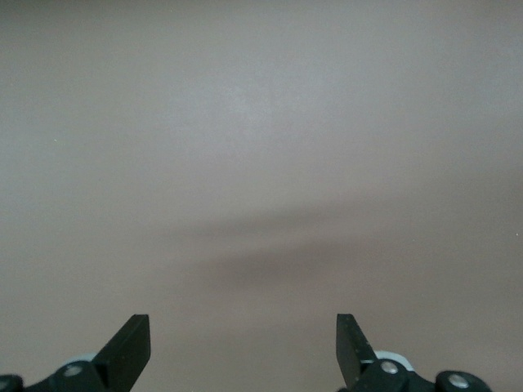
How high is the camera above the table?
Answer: 557 mm
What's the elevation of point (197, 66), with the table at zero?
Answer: 0 mm
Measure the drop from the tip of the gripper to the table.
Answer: 404 mm
